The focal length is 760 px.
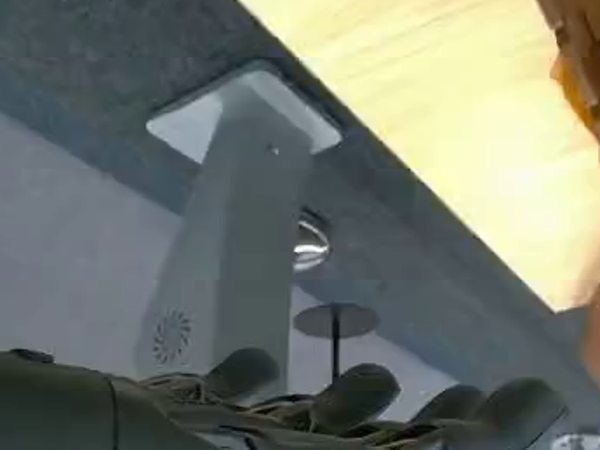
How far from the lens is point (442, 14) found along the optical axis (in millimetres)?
339

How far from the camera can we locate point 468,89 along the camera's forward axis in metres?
0.38

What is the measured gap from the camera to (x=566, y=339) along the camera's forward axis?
2700 millimetres

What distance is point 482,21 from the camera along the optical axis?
0.34 metres

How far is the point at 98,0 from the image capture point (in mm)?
1359
